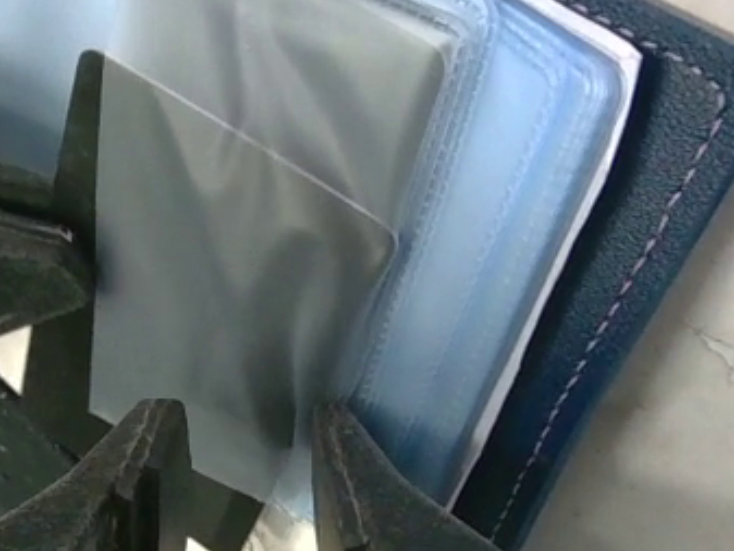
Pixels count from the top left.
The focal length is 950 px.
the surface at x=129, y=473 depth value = 106 millimeters
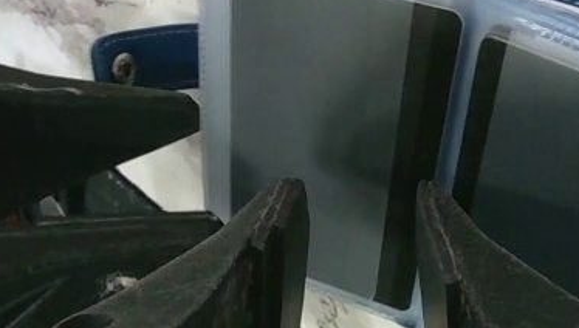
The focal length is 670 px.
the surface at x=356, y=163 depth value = 160 millimeters
